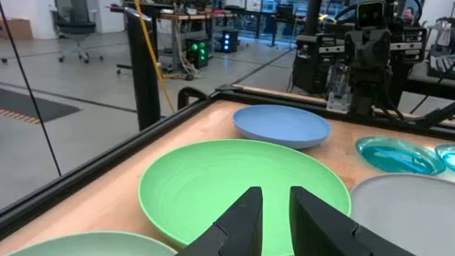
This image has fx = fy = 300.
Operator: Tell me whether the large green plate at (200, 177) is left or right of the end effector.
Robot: Left.
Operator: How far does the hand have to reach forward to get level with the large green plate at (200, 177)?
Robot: 27.4 centimeters.
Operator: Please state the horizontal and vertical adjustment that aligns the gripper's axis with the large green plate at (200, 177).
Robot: Left by 7.6 centimeters, down by 11.4 centimeters.
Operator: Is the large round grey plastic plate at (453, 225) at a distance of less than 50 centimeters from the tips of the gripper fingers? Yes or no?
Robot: Yes.
